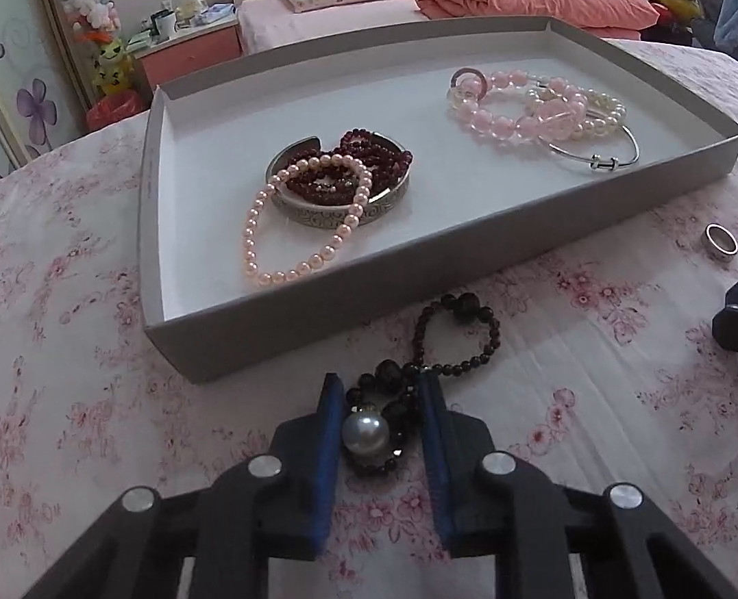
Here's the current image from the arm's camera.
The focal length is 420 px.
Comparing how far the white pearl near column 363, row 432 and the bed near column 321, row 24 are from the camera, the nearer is the white pearl.
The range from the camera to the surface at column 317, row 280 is 116 mm.
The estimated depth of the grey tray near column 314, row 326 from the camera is 134 mm.
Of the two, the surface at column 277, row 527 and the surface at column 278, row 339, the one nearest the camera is the surface at column 277, row 527.
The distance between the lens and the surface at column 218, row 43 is 1448 mm.
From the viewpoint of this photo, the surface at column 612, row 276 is 150 mm away.
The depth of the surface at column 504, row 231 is 133 mm.
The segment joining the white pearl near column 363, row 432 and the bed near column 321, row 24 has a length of 1485 mm.
